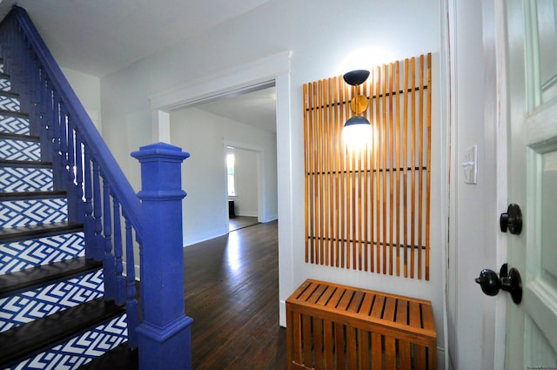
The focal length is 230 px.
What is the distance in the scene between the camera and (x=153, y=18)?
232 cm

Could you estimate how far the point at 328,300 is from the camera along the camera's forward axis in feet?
5.14

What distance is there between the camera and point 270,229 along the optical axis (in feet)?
20.3

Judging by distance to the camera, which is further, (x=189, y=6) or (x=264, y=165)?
(x=264, y=165)

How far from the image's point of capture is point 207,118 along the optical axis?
207 inches

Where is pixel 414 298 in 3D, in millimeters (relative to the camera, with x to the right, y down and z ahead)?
(940, 781, 1601)

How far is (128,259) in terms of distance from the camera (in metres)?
1.32

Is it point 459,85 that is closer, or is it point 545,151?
point 545,151

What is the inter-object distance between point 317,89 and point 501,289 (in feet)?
5.52

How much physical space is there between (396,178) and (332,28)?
1277 mm

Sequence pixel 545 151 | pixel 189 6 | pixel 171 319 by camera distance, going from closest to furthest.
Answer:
1. pixel 545 151
2. pixel 171 319
3. pixel 189 6

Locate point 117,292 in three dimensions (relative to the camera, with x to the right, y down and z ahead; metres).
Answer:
(-0.98, 0.65, 1.41)

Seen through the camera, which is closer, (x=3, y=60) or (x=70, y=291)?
(x=70, y=291)

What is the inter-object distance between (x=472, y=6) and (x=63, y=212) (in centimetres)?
271

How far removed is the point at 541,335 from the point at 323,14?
2197 millimetres

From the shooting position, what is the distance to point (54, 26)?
2.44 metres

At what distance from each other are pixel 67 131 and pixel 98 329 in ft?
4.89

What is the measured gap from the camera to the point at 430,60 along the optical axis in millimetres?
1511

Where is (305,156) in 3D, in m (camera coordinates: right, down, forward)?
(0.23, -0.24, 1.94)

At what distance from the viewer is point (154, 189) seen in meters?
0.92

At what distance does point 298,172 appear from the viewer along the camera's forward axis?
79.5 inches

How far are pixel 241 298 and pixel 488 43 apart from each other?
269 centimetres

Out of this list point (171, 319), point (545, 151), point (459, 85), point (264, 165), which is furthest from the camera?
point (264, 165)
